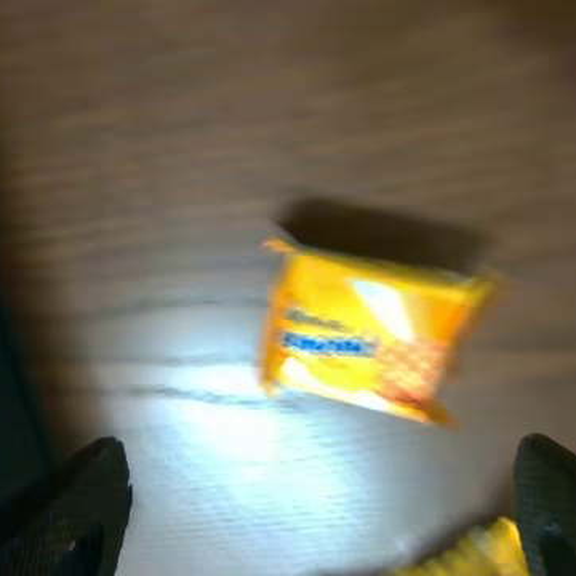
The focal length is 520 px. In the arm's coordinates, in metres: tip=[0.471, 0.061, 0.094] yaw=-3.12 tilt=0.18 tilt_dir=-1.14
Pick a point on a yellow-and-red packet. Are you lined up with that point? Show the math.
Yellow-and-red packet: at (370, 317)
Spot straight below the gripper: (332, 328)
Gap right in the picture ≈ 0.012 m
Gap up in the picture ≈ 0.004 m
Picture right, in the arm's axes = (cos(yaw), sin(yaw)) = (cos(-3.12), sin(-3.12)) = (-1.000, -0.022)
Picture up, in the arm's axes = (-sin(yaw), cos(yaw)) = (0.022, -1.000)
Move = gap right · picture right + gap up · picture up = 0.012 · (-1.000, -0.022) + 0.004 · (0.022, -1.000) = (-0.012, -0.004) m
Target = tip + move = (0.471, 0.061) + (-0.012, -0.004) = (0.459, 0.057) m
Distance to move = √((-0.012)² + (-0.004)²) = 0.013 m
Lined up (within 0.02 m)? 0.013 < 0.02, so yes
